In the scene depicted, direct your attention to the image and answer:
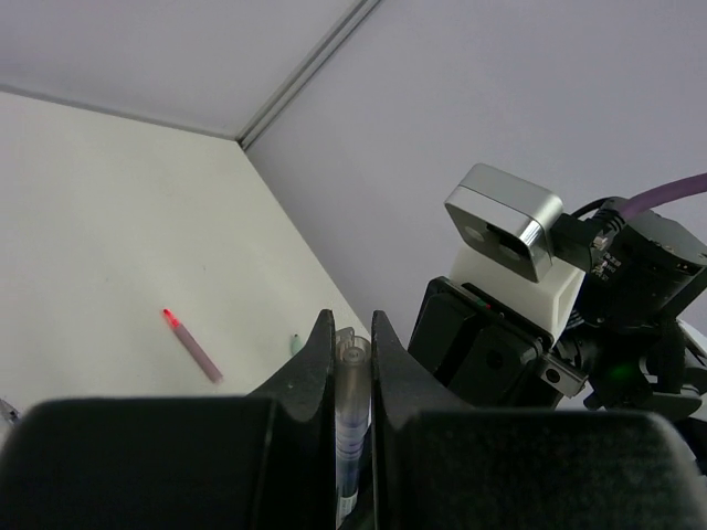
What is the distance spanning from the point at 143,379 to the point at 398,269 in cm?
52.5

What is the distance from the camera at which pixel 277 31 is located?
0.74 meters

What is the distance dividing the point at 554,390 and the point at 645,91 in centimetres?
67.0

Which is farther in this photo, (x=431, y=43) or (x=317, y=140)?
(x=317, y=140)

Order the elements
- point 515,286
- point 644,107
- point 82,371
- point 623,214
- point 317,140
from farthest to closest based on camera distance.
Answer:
point 317,140, point 644,107, point 82,371, point 515,286, point 623,214

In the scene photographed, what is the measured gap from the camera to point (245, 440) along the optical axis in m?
0.04

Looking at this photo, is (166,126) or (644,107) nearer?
(644,107)

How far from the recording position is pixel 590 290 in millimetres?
228

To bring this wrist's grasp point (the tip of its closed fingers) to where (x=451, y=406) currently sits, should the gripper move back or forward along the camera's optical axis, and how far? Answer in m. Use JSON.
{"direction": "back", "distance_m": 0.076}

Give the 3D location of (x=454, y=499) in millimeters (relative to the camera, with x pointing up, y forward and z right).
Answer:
(-18, 34, 7)

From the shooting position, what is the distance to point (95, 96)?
24.67 inches

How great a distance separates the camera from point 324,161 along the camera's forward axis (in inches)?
34.81

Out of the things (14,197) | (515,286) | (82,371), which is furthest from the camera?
(14,197)

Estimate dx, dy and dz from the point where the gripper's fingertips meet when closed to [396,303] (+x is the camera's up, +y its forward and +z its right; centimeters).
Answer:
(-5.3, 70.7, 7.3)

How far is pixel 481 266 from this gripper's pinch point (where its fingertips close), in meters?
0.08

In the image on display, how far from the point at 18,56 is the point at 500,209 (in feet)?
2.06

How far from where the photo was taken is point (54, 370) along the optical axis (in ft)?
1.20

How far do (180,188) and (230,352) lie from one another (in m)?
0.28

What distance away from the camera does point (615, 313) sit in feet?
0.73

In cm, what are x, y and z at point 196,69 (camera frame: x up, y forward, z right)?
(32.3, 70.2, -26.8)

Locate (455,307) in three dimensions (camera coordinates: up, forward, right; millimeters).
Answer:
(-18, 192, 42)

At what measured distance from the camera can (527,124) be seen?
2.384 feet

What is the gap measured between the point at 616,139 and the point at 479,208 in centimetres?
64.6

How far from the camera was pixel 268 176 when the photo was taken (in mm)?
940

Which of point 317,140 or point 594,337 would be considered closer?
point 594,337

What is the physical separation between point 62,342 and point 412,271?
586 mm

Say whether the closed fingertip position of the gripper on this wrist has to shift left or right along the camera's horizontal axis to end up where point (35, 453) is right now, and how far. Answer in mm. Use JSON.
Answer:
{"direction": "left", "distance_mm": 23}
